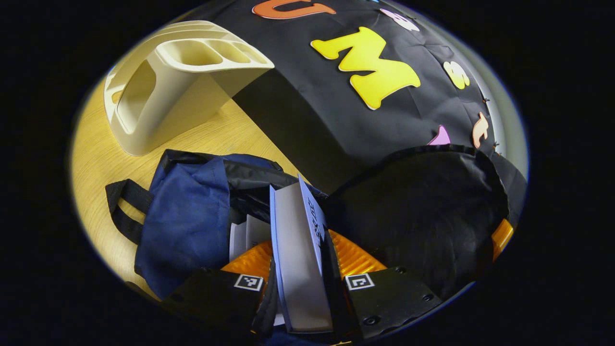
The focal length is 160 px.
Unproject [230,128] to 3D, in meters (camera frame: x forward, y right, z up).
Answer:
(0.322, -0.184, 0.130)

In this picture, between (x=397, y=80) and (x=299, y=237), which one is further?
(x=397, y=80)

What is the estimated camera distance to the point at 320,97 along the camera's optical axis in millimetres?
411

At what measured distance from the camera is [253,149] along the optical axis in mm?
376

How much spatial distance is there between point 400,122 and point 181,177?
1.950 feet

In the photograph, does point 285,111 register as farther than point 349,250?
Yes

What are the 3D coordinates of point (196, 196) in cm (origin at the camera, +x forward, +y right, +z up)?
(12.7, -11.5, -2.6)

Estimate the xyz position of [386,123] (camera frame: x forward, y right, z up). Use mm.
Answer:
(437, 273, 198)

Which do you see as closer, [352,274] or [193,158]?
[352,274]

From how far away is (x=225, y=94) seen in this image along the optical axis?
195mm

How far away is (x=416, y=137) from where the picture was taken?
1.410ft

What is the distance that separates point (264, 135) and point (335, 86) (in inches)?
11.42

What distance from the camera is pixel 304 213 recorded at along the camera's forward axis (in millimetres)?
130

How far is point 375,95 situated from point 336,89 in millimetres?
137

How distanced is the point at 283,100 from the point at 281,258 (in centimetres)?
45.8

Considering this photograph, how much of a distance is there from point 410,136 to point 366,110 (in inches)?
7.59

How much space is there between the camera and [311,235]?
11.2 centimetres

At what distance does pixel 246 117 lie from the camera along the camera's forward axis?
1.365ft

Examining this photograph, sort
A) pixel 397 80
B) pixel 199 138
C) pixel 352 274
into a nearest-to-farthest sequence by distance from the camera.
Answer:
1. pixel 352 274
2. pixel 199 138
3. pixel 397 80

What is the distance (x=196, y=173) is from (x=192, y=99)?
103mm

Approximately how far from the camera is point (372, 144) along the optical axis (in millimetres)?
465

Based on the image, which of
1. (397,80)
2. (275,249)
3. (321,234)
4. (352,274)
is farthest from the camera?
(397,80)

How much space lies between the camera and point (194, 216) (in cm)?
11.6
